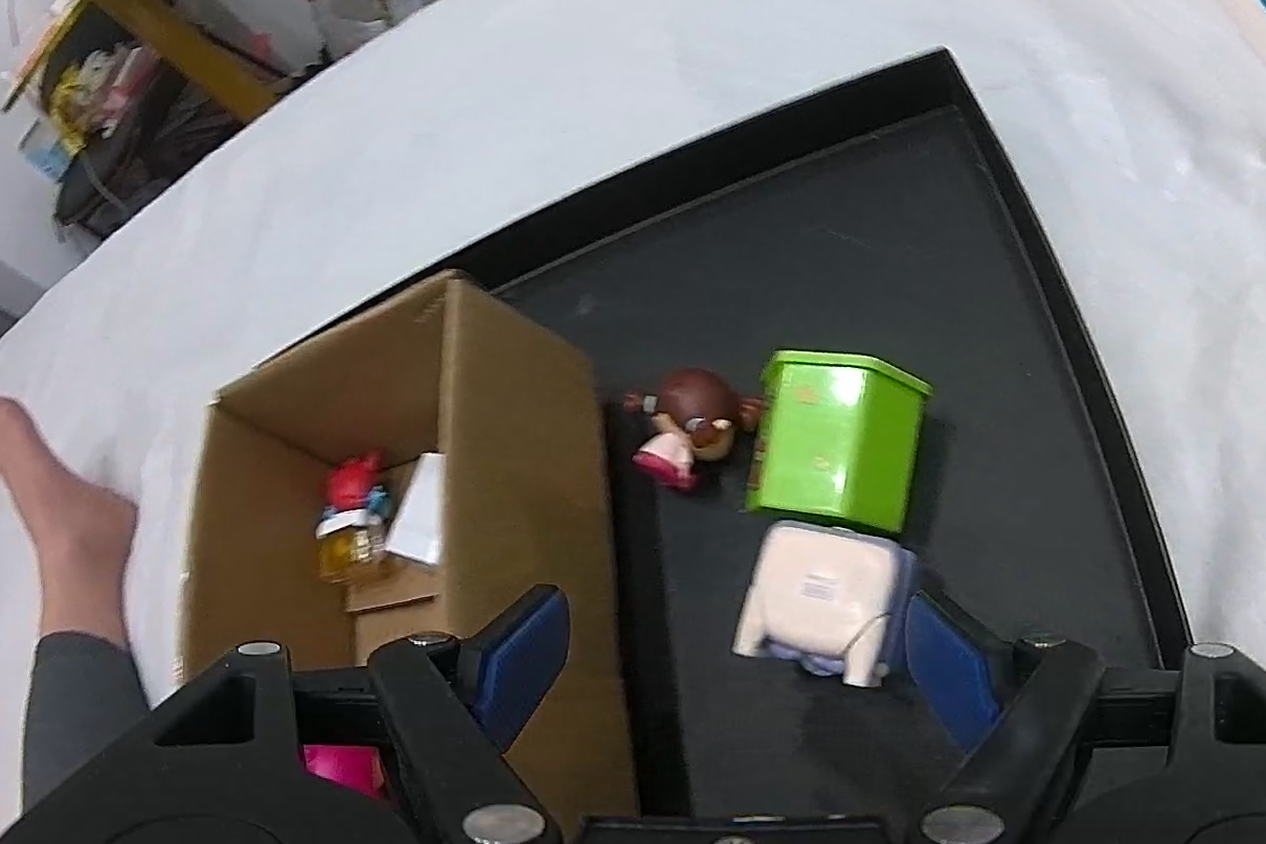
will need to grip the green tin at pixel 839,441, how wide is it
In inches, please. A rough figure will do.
2 in

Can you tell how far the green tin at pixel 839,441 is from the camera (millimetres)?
218 mm

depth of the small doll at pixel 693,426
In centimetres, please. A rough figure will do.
25 cm

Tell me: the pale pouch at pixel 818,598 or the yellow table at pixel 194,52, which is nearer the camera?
the pale pouch

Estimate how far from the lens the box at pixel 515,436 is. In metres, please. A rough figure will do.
0.23 m

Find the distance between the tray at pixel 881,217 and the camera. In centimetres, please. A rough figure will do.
29 cm

